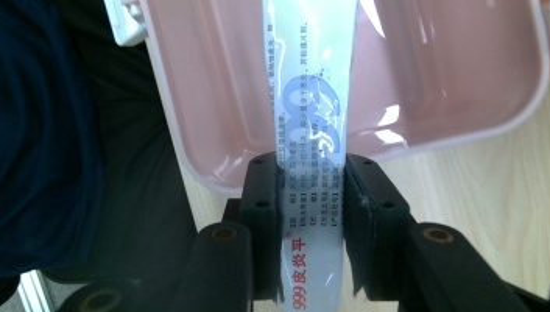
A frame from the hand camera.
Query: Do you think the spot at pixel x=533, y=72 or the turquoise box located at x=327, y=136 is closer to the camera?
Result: can't see any turquoise box
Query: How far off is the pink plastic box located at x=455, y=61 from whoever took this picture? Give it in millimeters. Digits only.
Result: 237
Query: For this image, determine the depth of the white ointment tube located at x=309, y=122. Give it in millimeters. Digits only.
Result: 92
